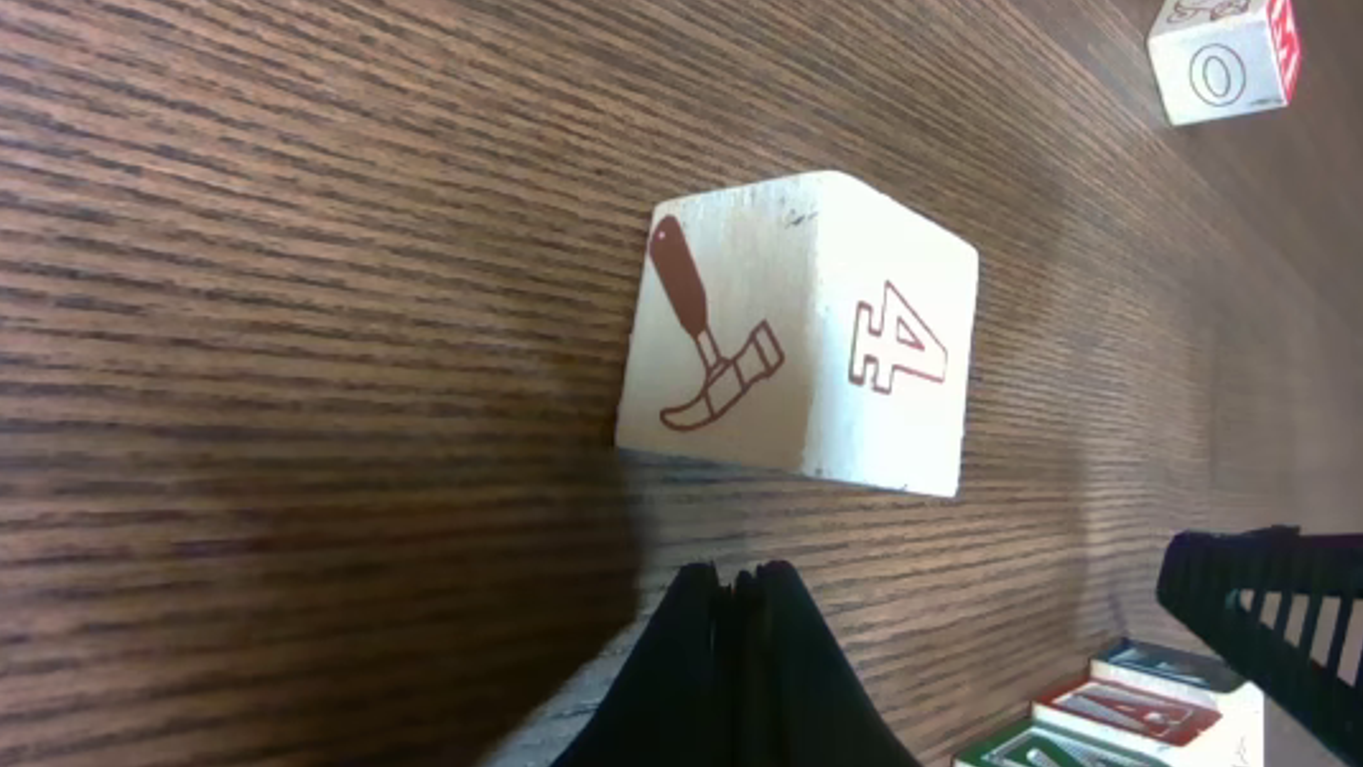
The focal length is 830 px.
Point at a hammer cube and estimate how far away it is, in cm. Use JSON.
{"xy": [796, 375], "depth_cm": 8.0}
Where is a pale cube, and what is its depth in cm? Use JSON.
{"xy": [1226, 47], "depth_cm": 22.5}
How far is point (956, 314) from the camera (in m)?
0.097
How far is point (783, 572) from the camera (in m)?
0.088
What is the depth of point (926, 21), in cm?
15.1
